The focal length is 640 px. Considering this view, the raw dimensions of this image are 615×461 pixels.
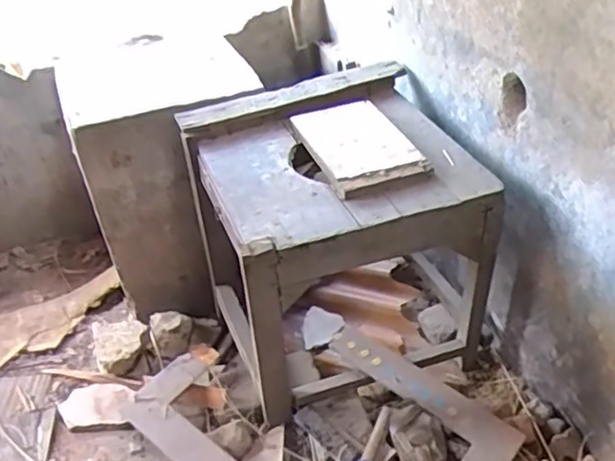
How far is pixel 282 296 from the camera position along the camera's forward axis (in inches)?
37.94

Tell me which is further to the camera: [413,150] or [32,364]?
[32,364]

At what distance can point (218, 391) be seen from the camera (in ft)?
3.858

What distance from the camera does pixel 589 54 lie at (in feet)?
2.652

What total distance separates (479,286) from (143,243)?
66.6cm

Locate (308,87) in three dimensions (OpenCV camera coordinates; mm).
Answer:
(2, -269, 1210)

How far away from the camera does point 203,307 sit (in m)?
1.379

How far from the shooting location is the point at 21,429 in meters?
1.152

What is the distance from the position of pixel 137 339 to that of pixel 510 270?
2.337ft

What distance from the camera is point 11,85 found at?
142.3 cm

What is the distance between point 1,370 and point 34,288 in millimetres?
265

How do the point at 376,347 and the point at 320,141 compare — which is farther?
the point at 376,347

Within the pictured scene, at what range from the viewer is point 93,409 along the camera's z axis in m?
1.175

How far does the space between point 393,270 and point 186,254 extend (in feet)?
1.440

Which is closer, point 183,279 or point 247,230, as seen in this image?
point 247,230

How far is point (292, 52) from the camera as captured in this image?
1.587m

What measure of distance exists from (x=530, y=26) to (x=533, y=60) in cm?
4.8

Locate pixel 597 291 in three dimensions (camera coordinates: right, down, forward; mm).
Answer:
(421, 89, 913)

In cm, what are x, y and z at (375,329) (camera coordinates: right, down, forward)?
(13.9, 20.3, 131.6)

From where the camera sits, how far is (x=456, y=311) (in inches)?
50.20

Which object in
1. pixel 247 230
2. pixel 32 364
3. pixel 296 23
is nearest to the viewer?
pixel 247 230

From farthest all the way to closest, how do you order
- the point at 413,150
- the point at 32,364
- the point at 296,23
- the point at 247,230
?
the point at 296,23, the point at 32,364, the point at 413,150, the point at 247,230

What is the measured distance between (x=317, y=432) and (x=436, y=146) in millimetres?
515
